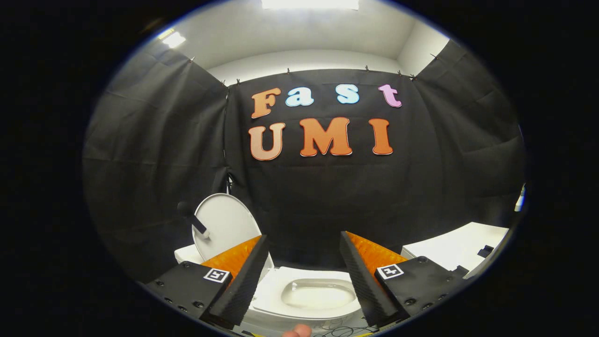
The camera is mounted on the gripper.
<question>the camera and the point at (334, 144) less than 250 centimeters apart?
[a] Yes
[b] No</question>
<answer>a</answer>
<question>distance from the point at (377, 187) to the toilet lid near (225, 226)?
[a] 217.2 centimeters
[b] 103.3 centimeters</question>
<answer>b</answer>
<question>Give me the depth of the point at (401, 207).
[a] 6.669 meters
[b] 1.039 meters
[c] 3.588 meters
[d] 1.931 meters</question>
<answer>b</answer>
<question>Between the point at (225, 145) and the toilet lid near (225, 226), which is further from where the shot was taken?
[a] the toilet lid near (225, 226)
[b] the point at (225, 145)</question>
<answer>b</answer>
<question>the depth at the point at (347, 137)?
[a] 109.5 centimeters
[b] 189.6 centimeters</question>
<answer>a</answer>
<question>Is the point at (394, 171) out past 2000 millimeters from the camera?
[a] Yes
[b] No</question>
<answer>b</answer>
